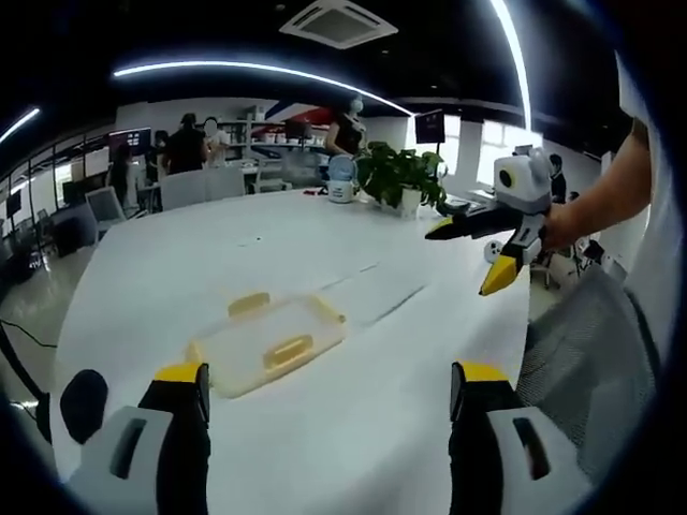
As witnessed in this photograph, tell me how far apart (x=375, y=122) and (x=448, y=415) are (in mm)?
7043

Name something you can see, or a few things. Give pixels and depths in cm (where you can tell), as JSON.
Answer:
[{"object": "potted plant", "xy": [403, 177], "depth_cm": 75.9}, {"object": "clear plastic food container", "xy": [272, 344]}, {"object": "white jug", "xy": [342, 180], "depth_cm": 94.3}, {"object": "white table", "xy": [322, 247], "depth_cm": 52.1}]

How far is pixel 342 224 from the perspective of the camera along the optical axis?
2.273 ft

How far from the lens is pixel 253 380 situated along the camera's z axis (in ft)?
0.658

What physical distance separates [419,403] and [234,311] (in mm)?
240

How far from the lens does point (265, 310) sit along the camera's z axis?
0.303 m

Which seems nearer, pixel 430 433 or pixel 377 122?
pixel 430 433

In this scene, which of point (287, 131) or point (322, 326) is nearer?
point (322, 326)

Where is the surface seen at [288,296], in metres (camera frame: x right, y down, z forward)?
(-0.077, 0.056, 0.340)

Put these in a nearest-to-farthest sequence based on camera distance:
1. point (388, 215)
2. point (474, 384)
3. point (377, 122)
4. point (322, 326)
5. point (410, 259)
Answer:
point (474, 384) → point (322, 326) → point (410, 259) → point (388, 215) → point (377, 122)

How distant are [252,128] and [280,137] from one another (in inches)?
29.01

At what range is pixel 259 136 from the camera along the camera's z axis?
452.6cm

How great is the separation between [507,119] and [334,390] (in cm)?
602.0

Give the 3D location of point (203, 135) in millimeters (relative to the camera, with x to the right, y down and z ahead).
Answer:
(-1435, -1315, 1834)

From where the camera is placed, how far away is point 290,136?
382.0 centimetres

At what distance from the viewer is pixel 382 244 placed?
571mm

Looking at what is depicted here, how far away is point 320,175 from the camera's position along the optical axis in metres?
2.486

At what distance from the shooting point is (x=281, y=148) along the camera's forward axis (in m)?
4.826
